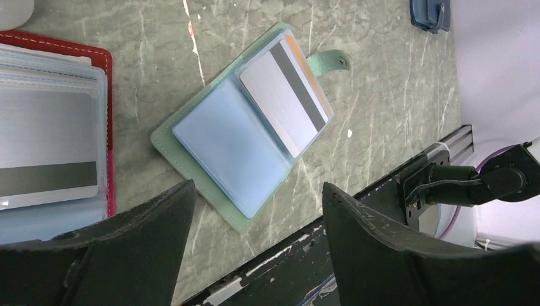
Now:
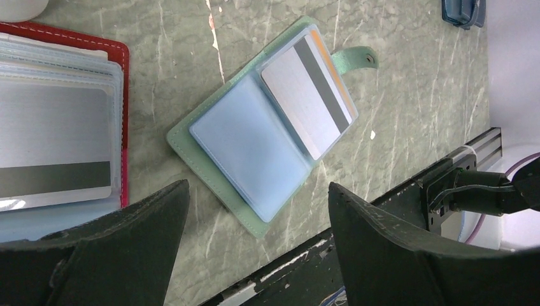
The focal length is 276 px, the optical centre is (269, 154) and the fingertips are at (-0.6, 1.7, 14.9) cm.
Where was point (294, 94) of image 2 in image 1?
[272, 95]
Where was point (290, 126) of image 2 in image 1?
[269, 125]
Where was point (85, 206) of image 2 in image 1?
[72, 205]
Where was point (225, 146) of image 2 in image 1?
[207, 146]
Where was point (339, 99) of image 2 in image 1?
[315, 99]
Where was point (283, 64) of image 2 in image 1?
[261, 67]
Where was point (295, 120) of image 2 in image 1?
[273, 120]
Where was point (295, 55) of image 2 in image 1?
[272, 58]
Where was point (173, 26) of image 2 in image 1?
[154, 33]
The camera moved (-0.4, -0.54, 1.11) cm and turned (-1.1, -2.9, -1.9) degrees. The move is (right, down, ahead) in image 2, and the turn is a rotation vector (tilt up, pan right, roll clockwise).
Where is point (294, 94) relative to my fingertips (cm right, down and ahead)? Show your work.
In image 1: (272, 95)
Lens distortion: small
Corrected for the turn = (272, 95) rotated by (1.1, 2.9, 1.9) degrees = (288, 90)
Shift in x = 288 - 294 = -6 px, too small to triangulate
Depth ~ 21.0 cm
Right of the camera = (x - centre x) * depth / focal length = (294 - 269) * 21.0 / 276 = 1.9 cm
Down from the camera = (y - centre y) * depth / focal length = (94 - 154) * 21.0 / 276 = -4.6 cm
Offset = (right, down, depth) - fingertips = (1.9, -4.6, 21.0) - (-0.6, 1.7, 14.9) = (2.5, -6.3, 6.1) cm
Would closing now pinch that exact spot? no
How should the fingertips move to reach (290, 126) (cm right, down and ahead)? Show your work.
In image 1: (269, 125)
Lens distortion: small
Corrected for the turn = (269, 125) rotated by (1.1, 2.9, 1.9) degrees = (284, 120)
Shift in x = 284 - 290 = -6 px, too small to triangulate
Depth ~ 21.3 cm
Right of the camera = (x - centre x) * depth / focal length = (290 - 269) * 21.3 / 276 = 1.6 cm
Down from the camera = (y - centre y) * depth / focal length = (126 - 154) * 21.3 / 276 = -2.2 cm
Offset = (right, down, depth) - fingertips = (1.6, -2.2, 21.3) - (-0.6, 1.7, 14.9) = (2.2, -3.9, 6.4) cm
Would closing now pinch that exact spot? no
